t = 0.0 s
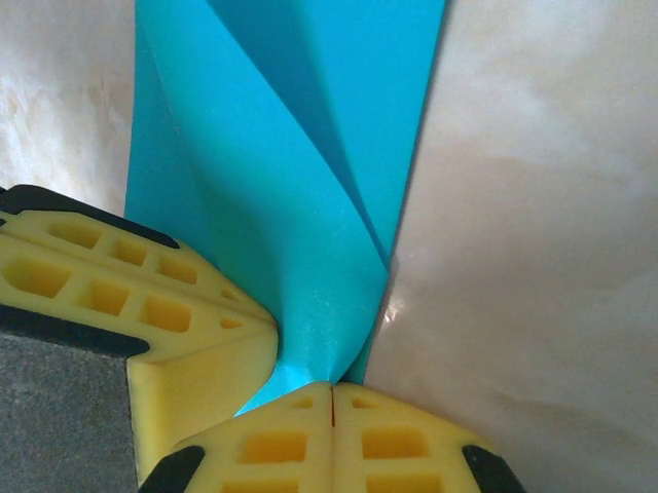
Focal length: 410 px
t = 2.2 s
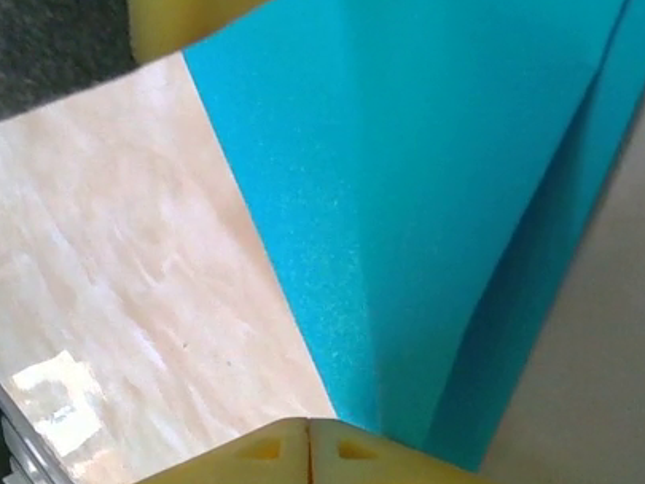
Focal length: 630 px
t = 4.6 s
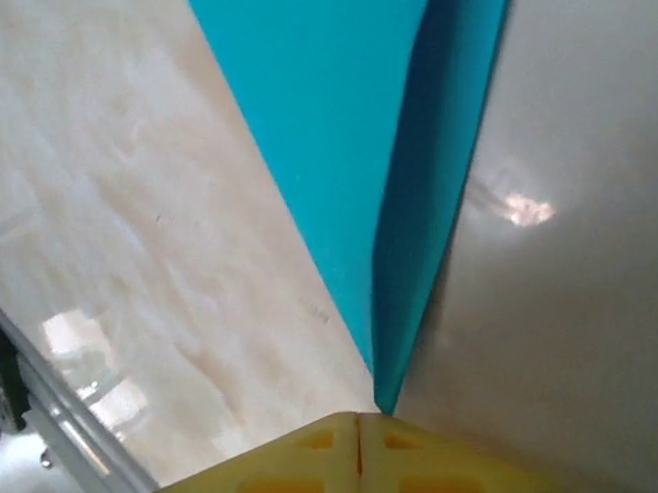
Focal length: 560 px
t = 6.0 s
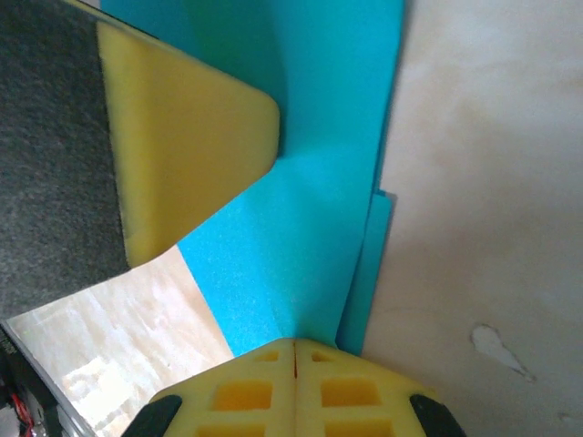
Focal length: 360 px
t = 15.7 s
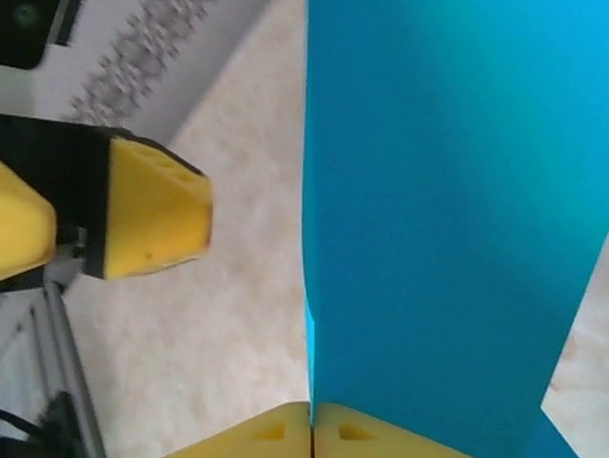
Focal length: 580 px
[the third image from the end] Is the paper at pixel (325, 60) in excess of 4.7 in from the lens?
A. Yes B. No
B
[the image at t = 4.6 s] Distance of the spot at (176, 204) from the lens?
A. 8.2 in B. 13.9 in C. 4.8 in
C
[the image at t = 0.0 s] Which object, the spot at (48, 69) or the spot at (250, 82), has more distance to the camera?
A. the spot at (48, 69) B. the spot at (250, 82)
A
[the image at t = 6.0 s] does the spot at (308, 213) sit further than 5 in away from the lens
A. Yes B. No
B
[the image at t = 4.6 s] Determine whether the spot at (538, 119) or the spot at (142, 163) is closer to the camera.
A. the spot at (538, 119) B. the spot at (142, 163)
A
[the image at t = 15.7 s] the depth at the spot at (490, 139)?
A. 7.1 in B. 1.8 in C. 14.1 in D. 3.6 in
D
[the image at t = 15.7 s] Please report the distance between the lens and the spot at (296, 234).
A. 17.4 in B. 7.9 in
A
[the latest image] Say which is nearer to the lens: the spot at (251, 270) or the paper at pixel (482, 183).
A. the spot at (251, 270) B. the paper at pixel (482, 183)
B
